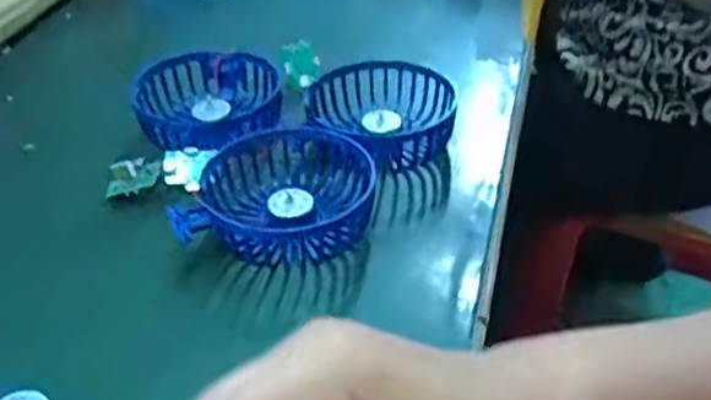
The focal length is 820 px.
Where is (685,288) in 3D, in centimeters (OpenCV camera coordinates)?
(51.6, 13.9, 126.9)

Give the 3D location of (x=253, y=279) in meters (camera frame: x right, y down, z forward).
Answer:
(-0.051, 0.040, 0.411)

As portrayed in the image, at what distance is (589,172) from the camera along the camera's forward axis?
34.26 inches

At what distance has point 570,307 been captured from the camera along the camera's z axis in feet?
4.05

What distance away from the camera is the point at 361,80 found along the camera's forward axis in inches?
20.42

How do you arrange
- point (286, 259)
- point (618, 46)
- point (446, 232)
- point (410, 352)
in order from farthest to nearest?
point (618, 46) → point (446, 232) → point (286, 259) → point (410, 352)

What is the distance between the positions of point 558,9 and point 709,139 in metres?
0.19

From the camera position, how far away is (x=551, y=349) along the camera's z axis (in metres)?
0.31

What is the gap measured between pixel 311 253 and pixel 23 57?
30.3cm

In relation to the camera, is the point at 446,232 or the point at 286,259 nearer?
the point at 286,259

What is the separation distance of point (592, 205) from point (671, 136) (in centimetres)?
14.6

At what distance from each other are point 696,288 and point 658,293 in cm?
5.8

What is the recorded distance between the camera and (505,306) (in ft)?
4.12

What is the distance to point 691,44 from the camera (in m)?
0.74

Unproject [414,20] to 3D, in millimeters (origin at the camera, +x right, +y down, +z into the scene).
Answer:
(48, -144, 663)

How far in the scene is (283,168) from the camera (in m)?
0.46

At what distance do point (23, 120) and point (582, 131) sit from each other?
1.752ft

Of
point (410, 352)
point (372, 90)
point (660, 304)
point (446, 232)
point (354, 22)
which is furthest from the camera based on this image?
point (660, 304)

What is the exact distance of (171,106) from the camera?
50.8cm

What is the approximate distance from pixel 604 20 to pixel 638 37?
0.04 metres

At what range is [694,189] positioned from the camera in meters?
0.84

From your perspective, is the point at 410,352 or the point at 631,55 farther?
the point at 631,55
